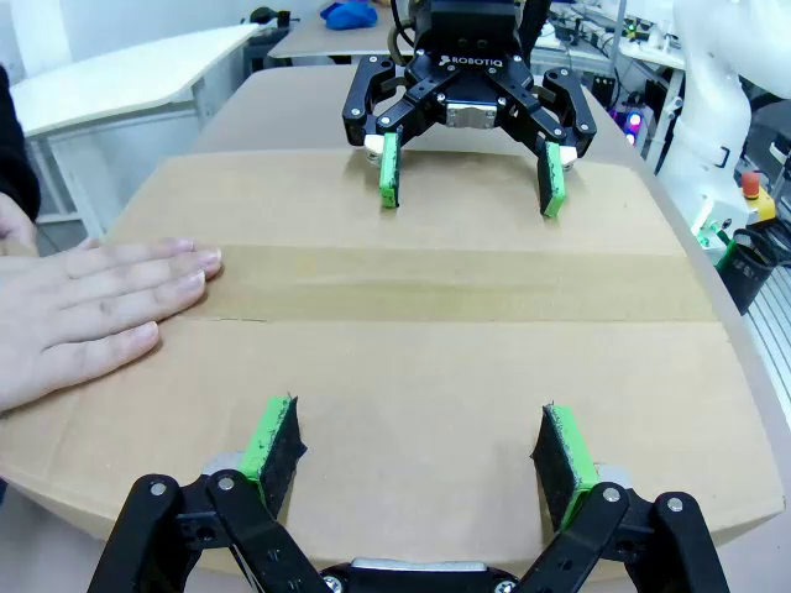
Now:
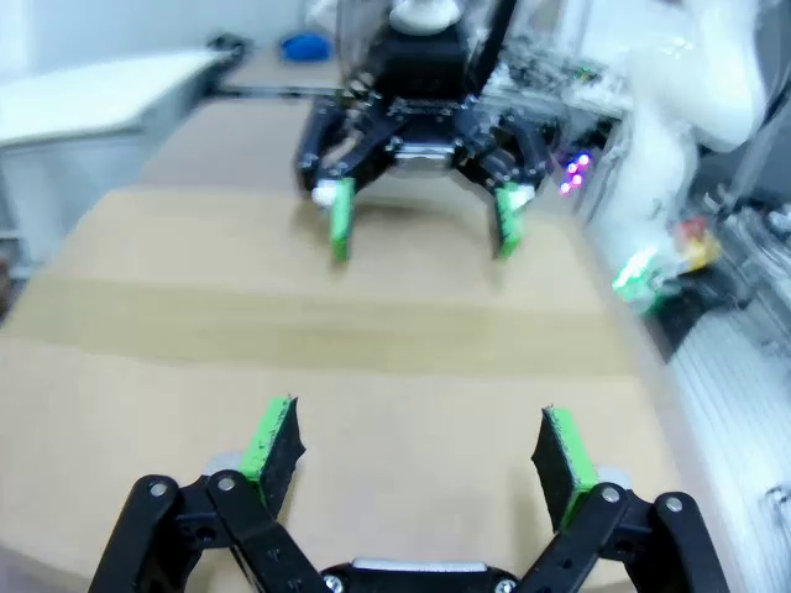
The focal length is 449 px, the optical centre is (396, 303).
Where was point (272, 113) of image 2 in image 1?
[323, 75]
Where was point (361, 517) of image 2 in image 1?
[441, 469]
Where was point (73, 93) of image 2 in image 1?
[117, 75]
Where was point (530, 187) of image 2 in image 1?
moved
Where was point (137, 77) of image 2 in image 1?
[181, 54]
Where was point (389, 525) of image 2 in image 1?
[473, 478]
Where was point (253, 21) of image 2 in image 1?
out of view
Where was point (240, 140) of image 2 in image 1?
[292, 103]
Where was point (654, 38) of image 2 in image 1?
out of view
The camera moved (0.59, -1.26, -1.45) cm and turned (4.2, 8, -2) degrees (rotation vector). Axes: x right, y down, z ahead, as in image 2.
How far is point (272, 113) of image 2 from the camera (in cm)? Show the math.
In image 1: (323, 75)
Lens distortion: too large to triangulate
Depth by eye ≈ 69.3 cm
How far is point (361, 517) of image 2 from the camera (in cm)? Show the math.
In image 1: (441, 469)
Lens distortion: too large to triangulate
Depth by eye ≈ 14.1 cm
